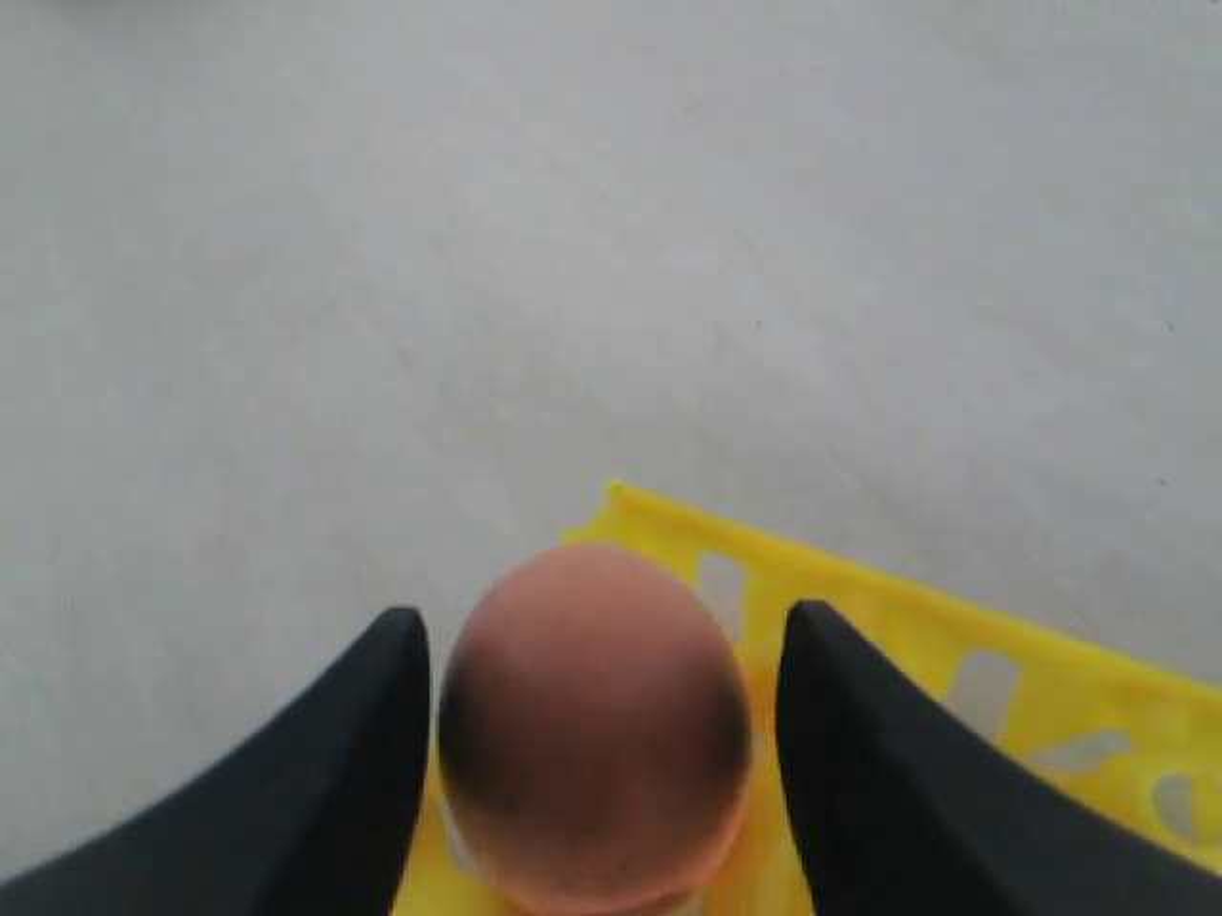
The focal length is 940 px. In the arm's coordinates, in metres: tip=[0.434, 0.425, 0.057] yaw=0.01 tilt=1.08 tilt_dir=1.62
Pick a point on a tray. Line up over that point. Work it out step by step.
Tray: at (955, 668)
Where the gripper would land: (603, 667)
Gap right in the image ≈ 0.064 m
Gap up in the image ≈ 0.028 m
Image right, in the arm's axes = (cos(yaw), sin(yaw)) = (cos(0.01), sin(0.01)) = (1.000, 0.010)
Image up, in the arm's axes = (-sin(yaw), cos(yaw)) = (-0.010, 1.000)
Move = gap right · image right + gap up · image up = 0.064 · (1.000, 0.010) + 0.028 · (-0.010, 1.000) = (0.064, 0.029) m
Target = tip + move = (0.434, 0.425) + (0.064, 0.029) = (0.498, 0.454) m
Distance to move = √(0.064² + 0.029²) = 0.070 m
Lined up before the move (within 0.02 m)? 0.070 ≥ 0.02, so no
